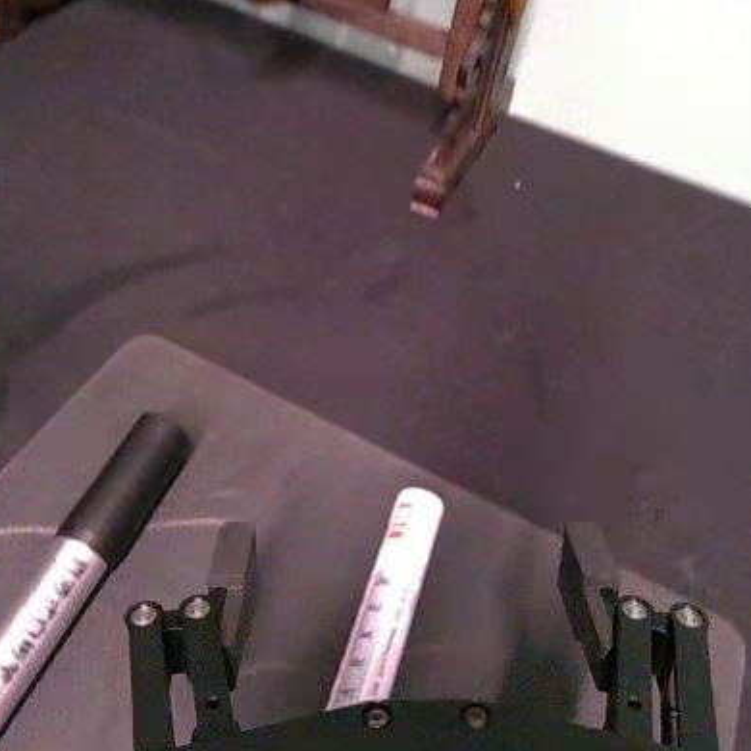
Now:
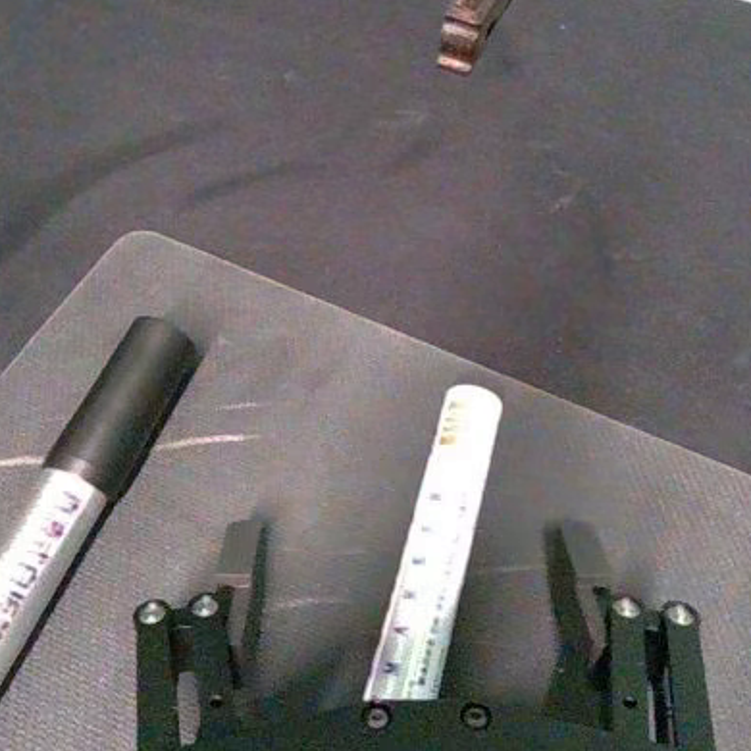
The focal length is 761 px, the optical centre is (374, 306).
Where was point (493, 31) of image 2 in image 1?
[459, 185]
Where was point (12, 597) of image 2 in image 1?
[24, 645]
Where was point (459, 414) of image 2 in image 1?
[407, 513]
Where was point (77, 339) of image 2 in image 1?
[88, 427]
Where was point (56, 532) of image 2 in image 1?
[64, 591]
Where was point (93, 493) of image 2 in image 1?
[97, 561]
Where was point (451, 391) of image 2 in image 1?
[402, 493]
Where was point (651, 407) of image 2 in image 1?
[569, 517]
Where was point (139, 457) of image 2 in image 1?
[136, 532]
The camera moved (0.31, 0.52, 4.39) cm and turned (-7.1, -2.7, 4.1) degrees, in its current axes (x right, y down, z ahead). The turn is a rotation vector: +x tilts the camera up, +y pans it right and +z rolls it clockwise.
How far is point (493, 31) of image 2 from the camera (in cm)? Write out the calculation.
Match in image 1: (459, 185)
Lens distortion: small
Without the rotation = (459, 185) rotated by (7.1, 2.7, -4.1) degrees = (486, 77)
Parallax in y = 77 - 31 = 46 px
Pixels from centre = 77 - 306 = -229 px
Depth = (focal length * move down - pixels from centre * move ahead) / parallax = (761 * 0.52 - (-229) * 4.39) / 46 = (395.72 - (-1005.31)) / 46 = 1401.03 / 46 = 30.5 cm
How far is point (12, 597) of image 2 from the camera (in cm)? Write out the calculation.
Match in image 1: (24, 645)
Lens distortion: small
Without the rotation = (24, 645) rotated by (7.1, 2.7, -4.1) degrees = (102, 553)
Parallax in x = 102 - 12 = 90 px
Pixels from centre = 102 - 374 = -272 px
Depth = (focal length * move right - pixels from centre * move ahead) / parallax = (761 * 0.31 - (-272) * 4.39) / 90 = (235.91 - (-1194.08)) / 90 = 1429.99 / 90 = 15.9 cm
